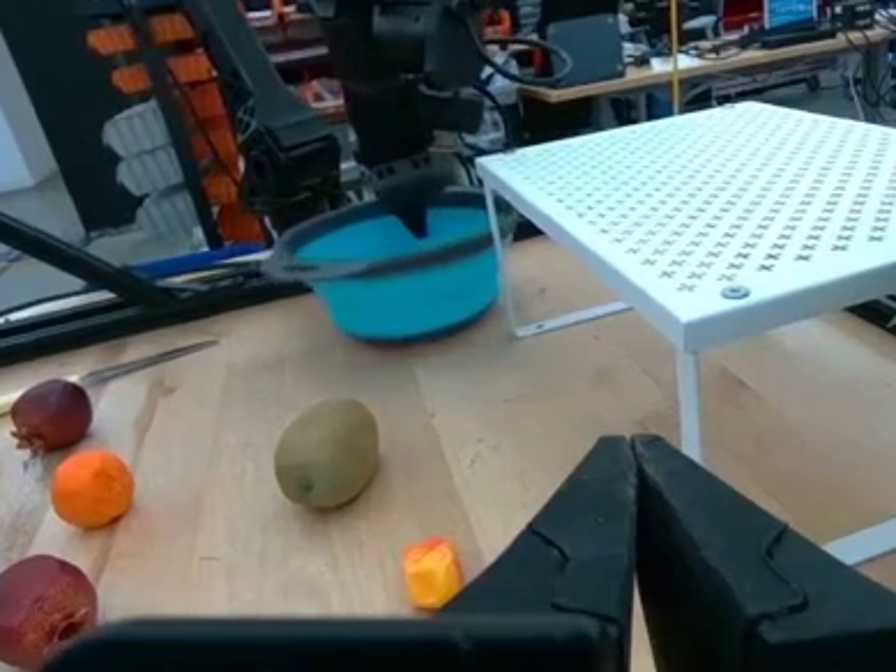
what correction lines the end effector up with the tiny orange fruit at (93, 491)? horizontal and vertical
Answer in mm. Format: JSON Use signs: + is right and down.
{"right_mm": -268, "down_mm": 169}
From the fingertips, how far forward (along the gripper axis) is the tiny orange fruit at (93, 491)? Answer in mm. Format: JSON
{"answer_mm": 257}
